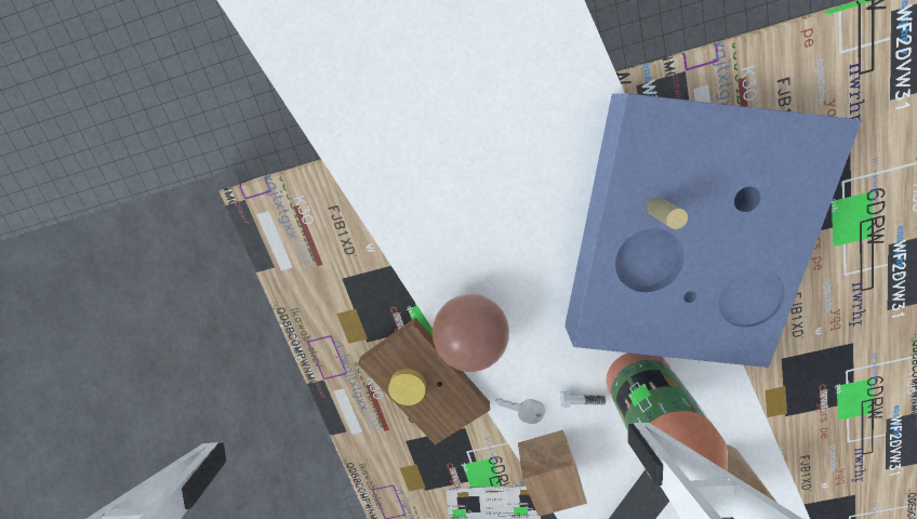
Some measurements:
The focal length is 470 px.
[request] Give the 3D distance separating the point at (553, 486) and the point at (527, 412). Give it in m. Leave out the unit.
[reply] 0.06
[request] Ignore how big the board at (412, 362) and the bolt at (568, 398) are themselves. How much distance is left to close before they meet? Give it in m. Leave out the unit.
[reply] 0.06
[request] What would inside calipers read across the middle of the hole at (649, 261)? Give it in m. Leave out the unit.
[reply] 0.05
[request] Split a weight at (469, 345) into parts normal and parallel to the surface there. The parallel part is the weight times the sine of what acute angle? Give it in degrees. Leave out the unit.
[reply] 10
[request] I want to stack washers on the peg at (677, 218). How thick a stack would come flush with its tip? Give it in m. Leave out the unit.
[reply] 0.03
